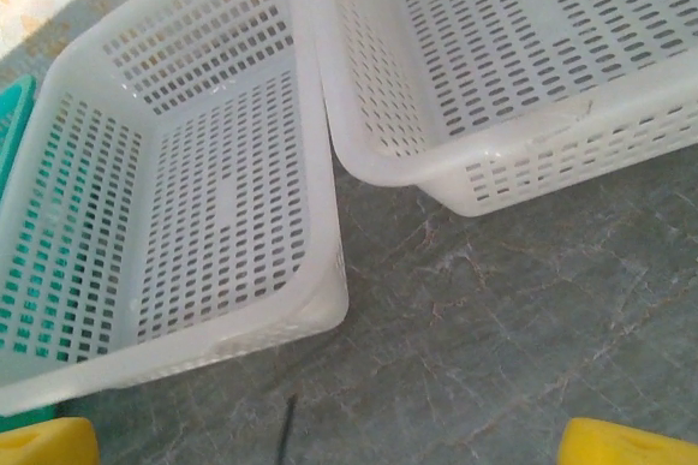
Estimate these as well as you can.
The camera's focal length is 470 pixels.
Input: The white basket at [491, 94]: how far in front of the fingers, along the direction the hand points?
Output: 10.4 in
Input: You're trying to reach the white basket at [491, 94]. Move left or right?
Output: Right
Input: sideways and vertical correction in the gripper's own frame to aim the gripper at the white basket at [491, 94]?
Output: 4.4 in to the right and 1.5 in up
